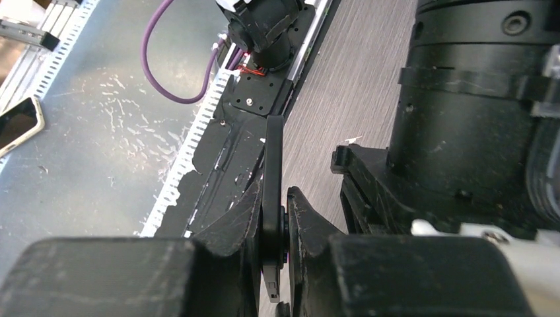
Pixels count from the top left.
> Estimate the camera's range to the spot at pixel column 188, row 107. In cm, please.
47.0
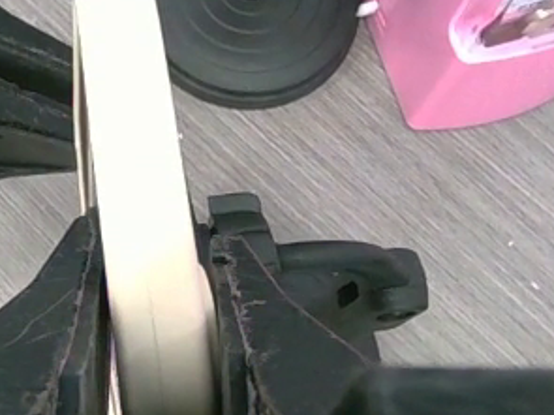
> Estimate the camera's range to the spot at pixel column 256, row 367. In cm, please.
8.4
